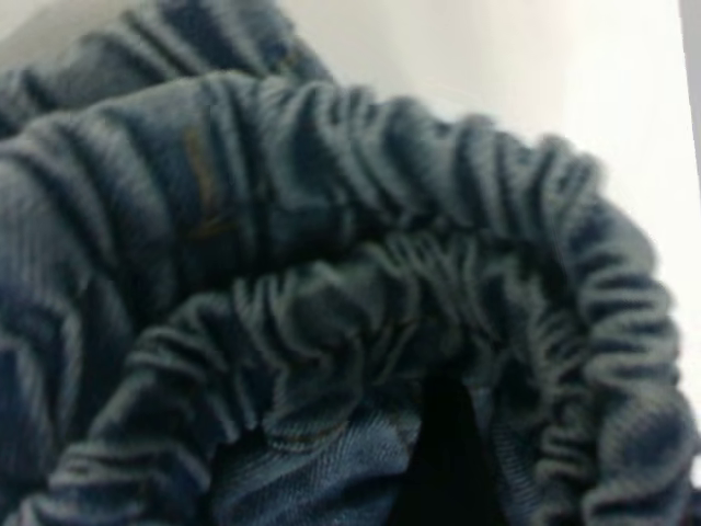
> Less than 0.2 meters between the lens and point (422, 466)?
yes
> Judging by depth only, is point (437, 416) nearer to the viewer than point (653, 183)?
yes
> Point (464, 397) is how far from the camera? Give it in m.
0.113
